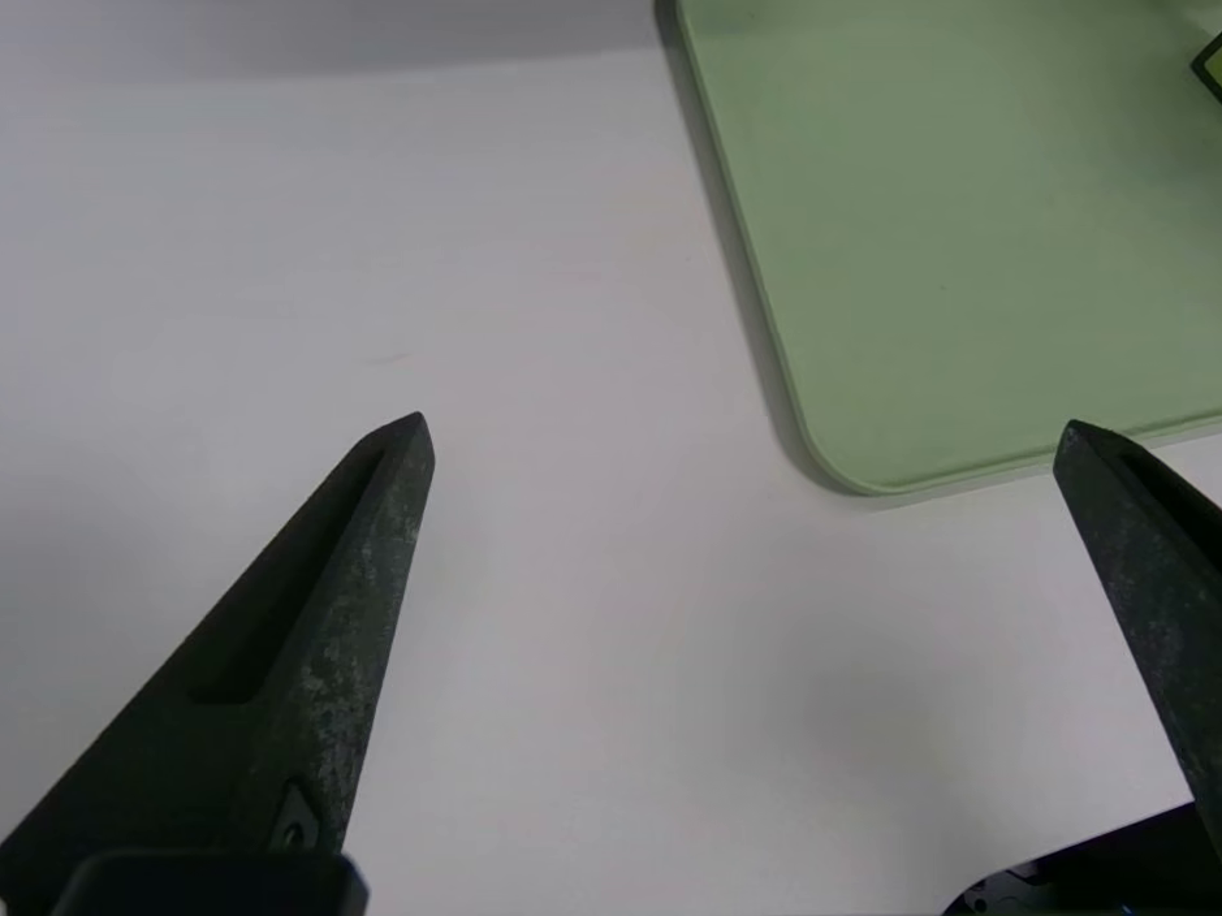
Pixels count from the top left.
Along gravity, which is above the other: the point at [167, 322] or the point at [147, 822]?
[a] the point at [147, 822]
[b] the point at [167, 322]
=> a
